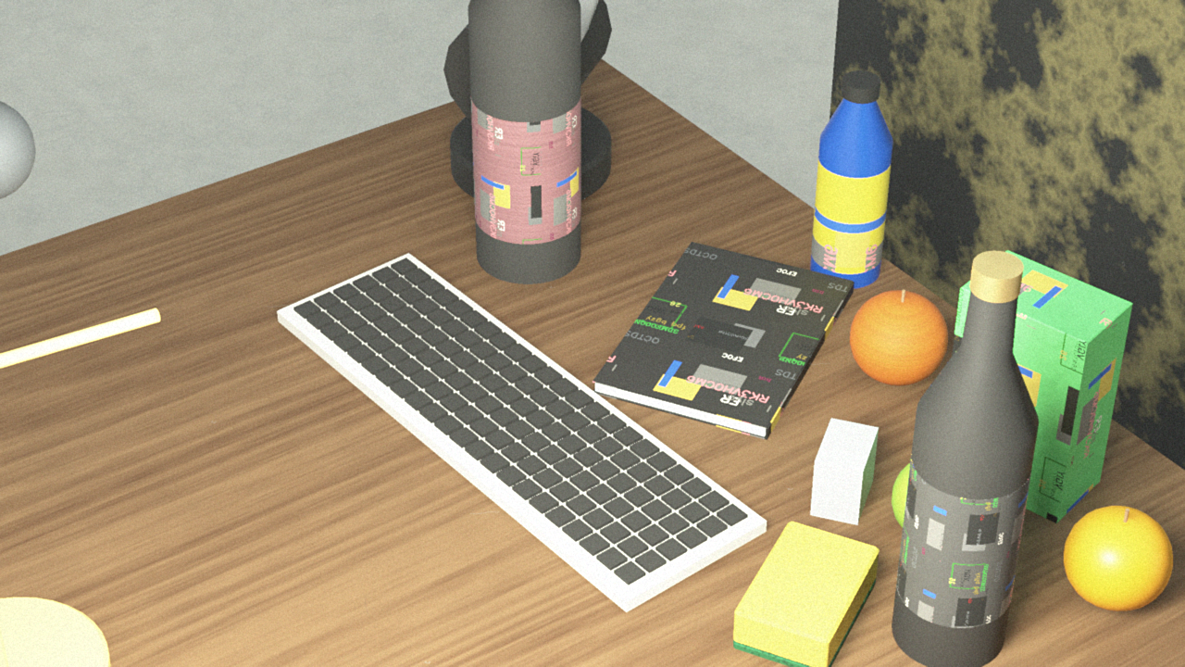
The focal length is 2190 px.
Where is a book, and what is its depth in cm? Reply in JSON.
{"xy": [725, 339], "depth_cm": 172.5}
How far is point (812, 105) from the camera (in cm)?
368.2
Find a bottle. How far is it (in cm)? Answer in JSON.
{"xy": [853, 184], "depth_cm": 174.0}
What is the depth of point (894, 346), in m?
1.652
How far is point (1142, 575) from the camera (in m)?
1.454
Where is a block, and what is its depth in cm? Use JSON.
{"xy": [843, 471], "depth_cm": 154.1}
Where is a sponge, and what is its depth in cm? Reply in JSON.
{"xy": [805, 597], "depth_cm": 145.5}
